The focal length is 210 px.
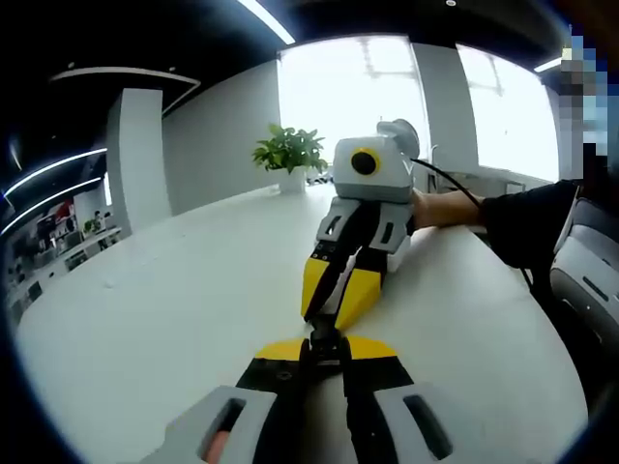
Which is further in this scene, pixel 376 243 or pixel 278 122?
pixel 278 122

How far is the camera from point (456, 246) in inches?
9.38

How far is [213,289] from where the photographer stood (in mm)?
213

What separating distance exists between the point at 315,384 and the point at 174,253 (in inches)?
15.34

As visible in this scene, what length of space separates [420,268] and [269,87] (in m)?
2.831

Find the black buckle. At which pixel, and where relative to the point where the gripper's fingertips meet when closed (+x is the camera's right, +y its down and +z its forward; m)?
(326, 340), offset (0.008, 0.011, -0.007)

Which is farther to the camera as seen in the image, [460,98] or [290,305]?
[460,98]

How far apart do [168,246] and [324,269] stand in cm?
44.5

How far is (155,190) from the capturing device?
2.115 meters

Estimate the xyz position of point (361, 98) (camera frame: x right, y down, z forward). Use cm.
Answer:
(49.7, -166.6, 190.0)

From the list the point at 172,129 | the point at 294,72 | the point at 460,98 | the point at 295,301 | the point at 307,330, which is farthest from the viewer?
the point at 172,129

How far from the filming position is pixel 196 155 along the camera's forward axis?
2567mm

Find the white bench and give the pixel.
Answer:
(145, 319)

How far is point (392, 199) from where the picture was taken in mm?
176

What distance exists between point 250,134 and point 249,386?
111.28 inches

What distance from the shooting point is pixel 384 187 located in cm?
16.2

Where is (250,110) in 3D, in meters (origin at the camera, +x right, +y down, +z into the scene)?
(-0.885, -1.738, 2.192)

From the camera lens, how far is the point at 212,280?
23.2 centimetres

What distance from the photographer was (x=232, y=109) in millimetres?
2223

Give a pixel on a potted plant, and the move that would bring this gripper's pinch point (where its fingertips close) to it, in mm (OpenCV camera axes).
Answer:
(288, 155), offset (-134, -455, 760)
